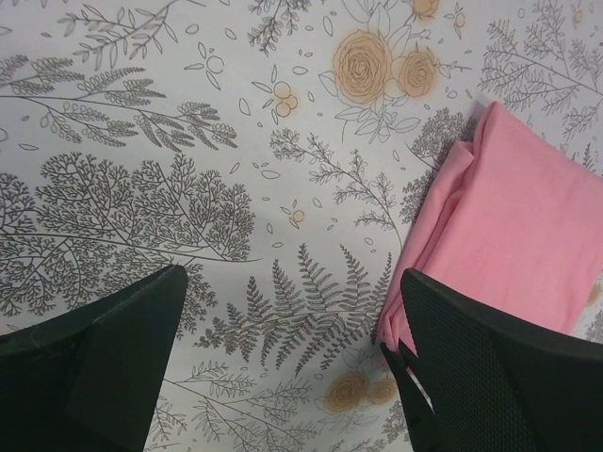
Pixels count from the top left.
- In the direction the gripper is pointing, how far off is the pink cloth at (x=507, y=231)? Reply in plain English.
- Around 10.0 cm forward.
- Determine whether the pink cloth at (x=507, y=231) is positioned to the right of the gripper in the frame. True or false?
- True
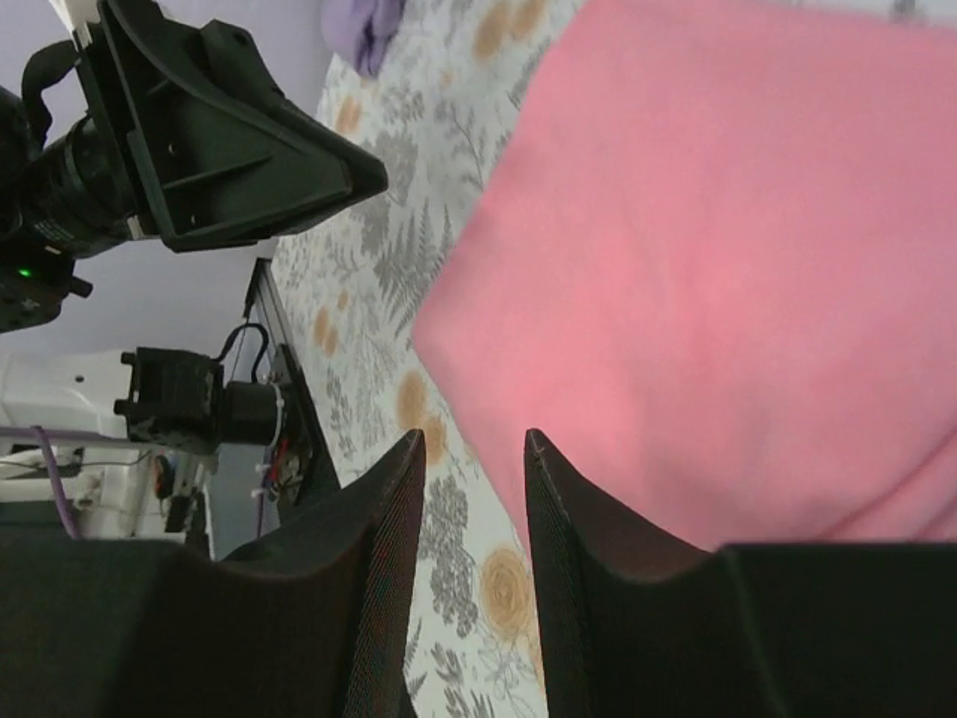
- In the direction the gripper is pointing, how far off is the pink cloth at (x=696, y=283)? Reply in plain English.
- Around 6.1 cm forward.
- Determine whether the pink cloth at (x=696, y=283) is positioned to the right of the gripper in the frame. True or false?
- True
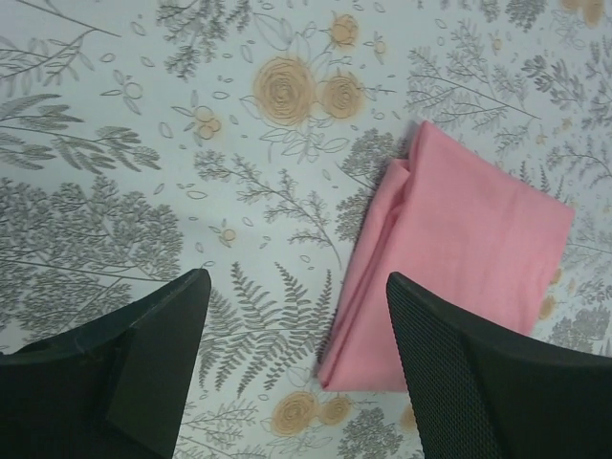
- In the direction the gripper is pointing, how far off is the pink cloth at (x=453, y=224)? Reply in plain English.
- Around 11.4 cm forward.
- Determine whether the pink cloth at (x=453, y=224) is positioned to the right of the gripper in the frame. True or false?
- True
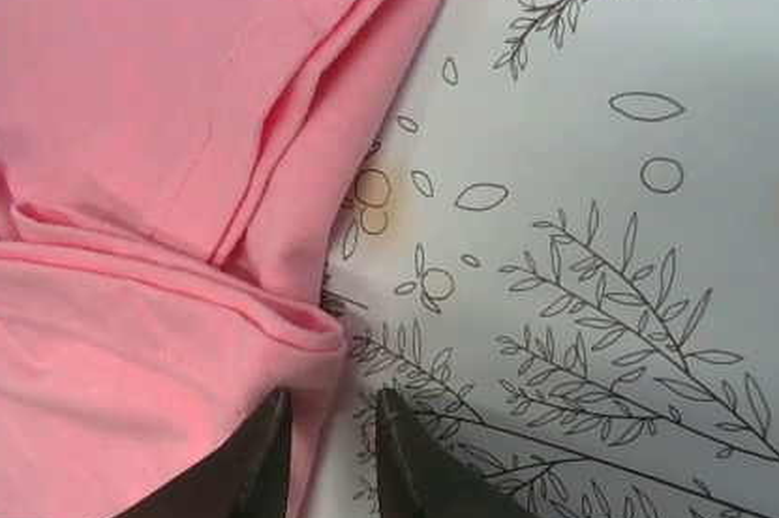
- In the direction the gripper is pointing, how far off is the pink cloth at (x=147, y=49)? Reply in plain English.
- Around 8.1 cm forward.
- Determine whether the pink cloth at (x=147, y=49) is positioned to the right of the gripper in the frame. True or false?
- False
